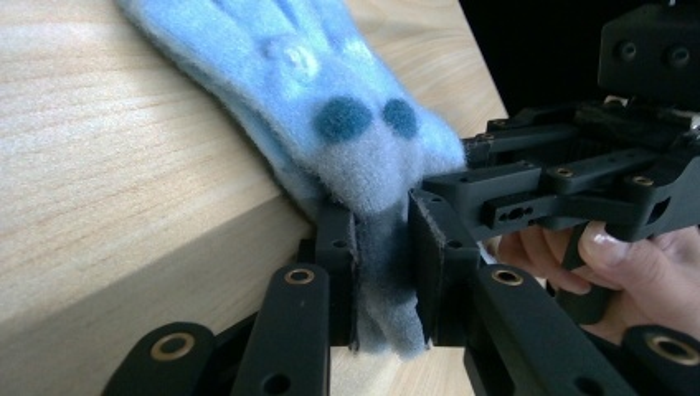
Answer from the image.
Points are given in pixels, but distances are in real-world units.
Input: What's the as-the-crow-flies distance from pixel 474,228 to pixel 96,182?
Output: 3.7 inches
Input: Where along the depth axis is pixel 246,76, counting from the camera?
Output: 3.5 inches
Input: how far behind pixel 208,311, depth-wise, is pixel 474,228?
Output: 1.1 inches
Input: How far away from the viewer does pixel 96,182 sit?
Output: 2.7 inches
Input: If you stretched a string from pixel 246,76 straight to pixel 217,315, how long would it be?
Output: 2.2 inches
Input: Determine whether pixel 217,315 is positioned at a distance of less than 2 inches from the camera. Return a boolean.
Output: false
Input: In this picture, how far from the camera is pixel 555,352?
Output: 1.9 inches
